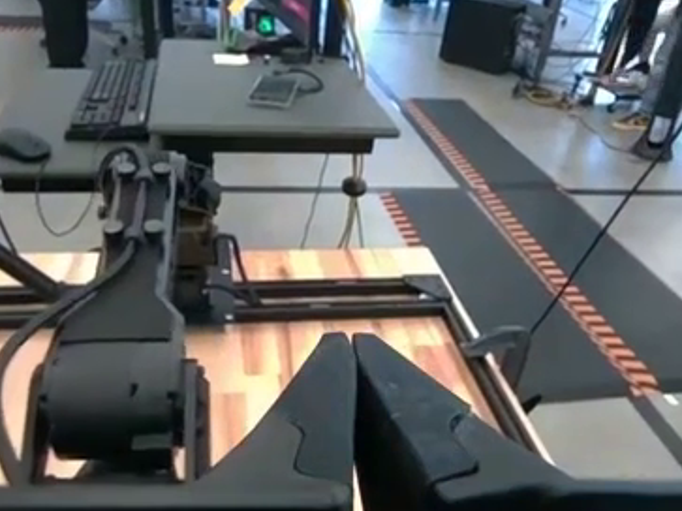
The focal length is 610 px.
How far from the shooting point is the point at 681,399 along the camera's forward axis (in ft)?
6.910

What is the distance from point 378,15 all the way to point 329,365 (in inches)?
281.92

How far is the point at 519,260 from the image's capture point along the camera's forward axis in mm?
2762

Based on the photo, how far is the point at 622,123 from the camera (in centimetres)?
455.8

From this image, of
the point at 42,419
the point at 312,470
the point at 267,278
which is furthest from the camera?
the point at 267,278

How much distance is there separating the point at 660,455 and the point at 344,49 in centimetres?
149.6

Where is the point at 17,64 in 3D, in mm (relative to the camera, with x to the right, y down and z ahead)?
(-2277, -1342, 4103)

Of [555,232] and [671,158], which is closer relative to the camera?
[555,232]

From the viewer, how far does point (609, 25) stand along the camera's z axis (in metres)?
4.735

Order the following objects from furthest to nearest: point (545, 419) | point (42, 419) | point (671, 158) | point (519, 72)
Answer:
point (519, 72), point (671, 158), point (545, 419), point (42, 419)

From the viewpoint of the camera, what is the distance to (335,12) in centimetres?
147.6

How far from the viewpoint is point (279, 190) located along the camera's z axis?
9.941 feet

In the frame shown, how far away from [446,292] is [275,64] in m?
0.756

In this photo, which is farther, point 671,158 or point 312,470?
point 671,158

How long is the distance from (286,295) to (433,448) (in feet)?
2.730

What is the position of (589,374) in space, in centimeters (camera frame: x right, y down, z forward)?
(84.4, 40.9, 215.9)

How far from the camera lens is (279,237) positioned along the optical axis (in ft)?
8.675

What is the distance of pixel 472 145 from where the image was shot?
389.7 centimetres

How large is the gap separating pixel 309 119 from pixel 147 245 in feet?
2.675

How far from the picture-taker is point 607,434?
1926 millimetres

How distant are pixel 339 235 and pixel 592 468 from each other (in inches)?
53.64

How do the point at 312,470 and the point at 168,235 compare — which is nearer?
the point at 312,470

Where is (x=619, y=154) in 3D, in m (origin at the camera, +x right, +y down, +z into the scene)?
(1.769, -0.644, 4.036)
